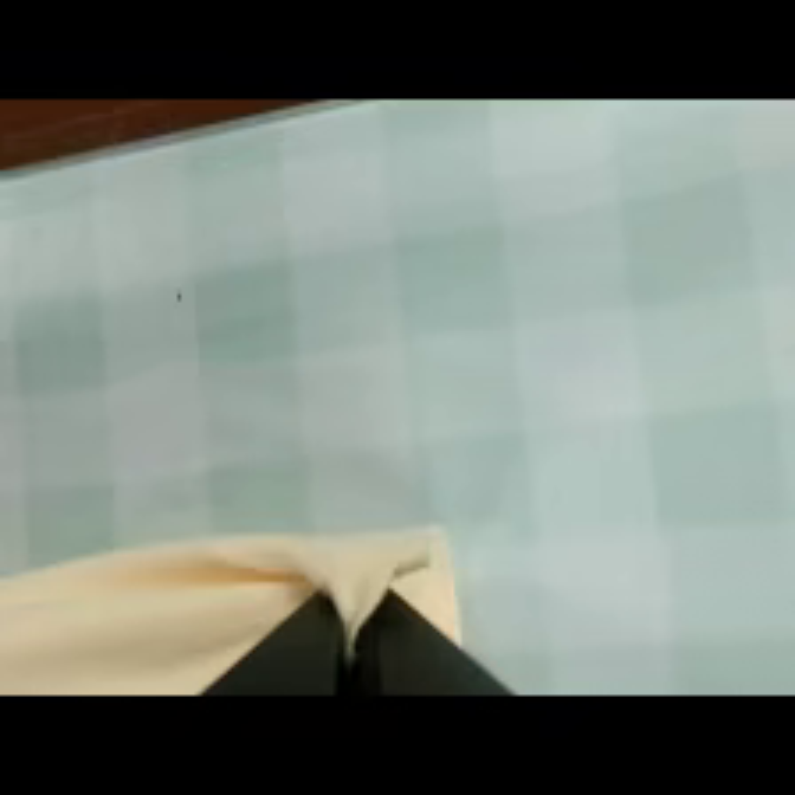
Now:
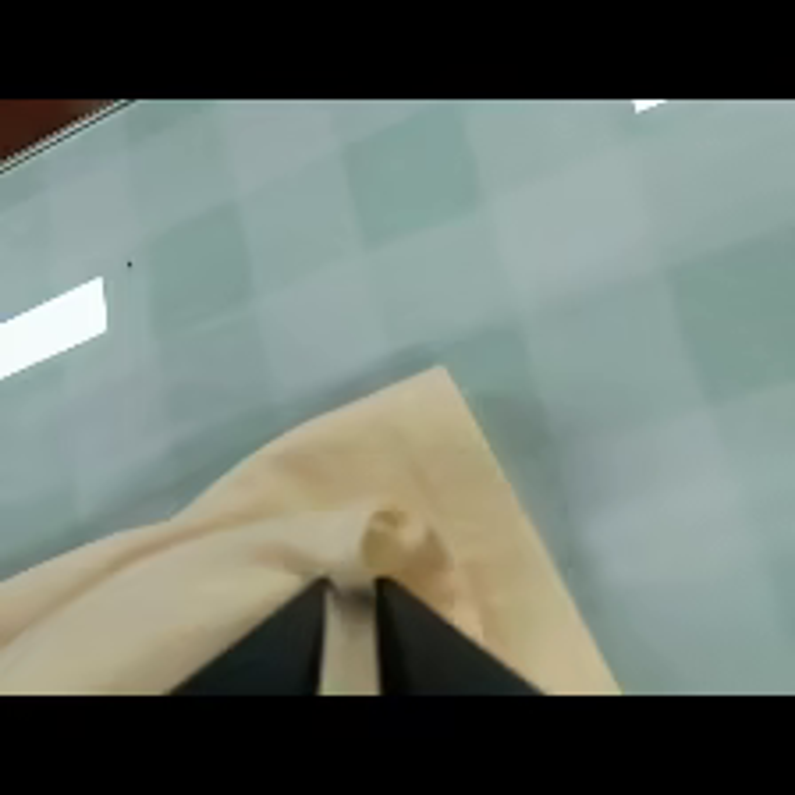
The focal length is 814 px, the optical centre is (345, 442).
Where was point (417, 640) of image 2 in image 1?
on the gripper
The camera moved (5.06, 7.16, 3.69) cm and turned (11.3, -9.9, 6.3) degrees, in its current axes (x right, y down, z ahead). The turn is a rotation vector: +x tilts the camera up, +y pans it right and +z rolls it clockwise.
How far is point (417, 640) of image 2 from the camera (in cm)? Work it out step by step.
In image 1: it moves with the camera, so can't triangulate
Depth by eye ≈ 15.5 cm
